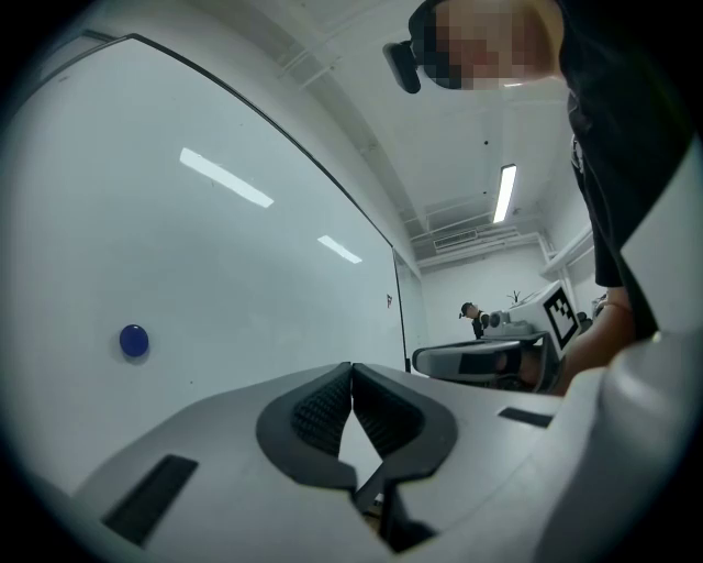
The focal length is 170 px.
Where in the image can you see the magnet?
(135, 342)

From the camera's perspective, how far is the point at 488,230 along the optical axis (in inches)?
116.41

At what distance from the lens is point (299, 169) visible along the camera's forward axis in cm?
34.9

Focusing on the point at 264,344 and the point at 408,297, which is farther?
the point at 408,297

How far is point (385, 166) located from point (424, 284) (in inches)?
109.06

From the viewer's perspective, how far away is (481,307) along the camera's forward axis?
10.115 feet

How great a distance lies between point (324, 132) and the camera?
1311 mm

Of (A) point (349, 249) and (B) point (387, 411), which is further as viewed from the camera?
(A) point (349, 249)

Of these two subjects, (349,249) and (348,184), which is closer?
(349,249)

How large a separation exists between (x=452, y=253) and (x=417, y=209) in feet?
4.093

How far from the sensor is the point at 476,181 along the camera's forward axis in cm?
222.4

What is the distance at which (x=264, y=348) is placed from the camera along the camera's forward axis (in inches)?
8.19

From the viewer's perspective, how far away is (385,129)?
160.1 cm

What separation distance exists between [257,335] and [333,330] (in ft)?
0.549

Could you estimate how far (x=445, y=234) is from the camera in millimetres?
3402

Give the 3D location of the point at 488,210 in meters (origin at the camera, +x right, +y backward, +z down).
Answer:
(2.932, -2.811, -1.523)

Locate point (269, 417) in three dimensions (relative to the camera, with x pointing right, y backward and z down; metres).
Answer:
(-0.030, -0.046, 0.049)

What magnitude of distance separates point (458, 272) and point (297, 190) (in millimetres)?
4191
